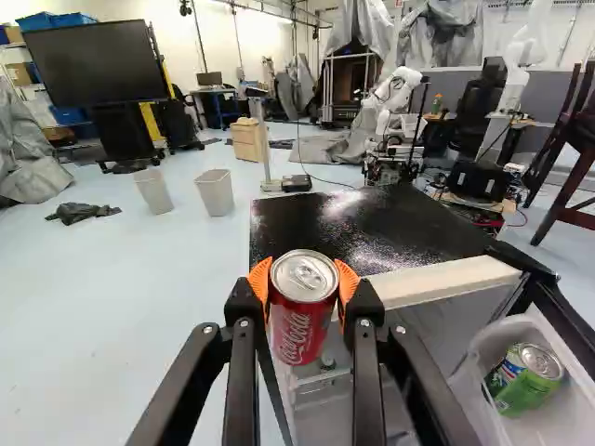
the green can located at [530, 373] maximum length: 11 centimeters.
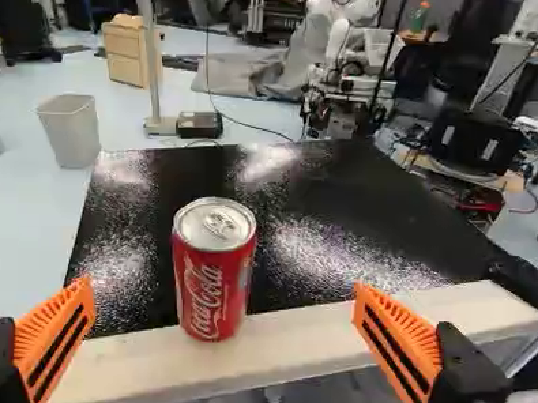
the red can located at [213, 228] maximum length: 11 centimeters.
